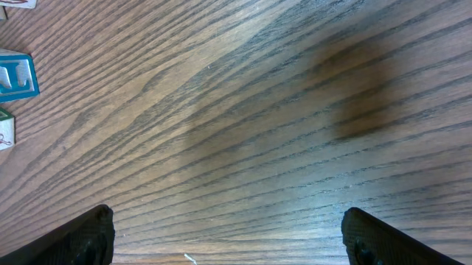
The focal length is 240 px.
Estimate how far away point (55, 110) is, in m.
0.180
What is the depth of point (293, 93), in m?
0.118
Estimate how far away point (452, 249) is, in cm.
12.0
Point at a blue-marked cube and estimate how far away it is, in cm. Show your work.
Pixel: (18, 82)
Opposite edges: (19, 53), (19, 99)
Apparent size = 99 - 53 = 46 px
Real size ≈ 3.1 cm
Distance = focal length · real size / apparent size = 240 · 3.1 / 46 = 16.2 cm
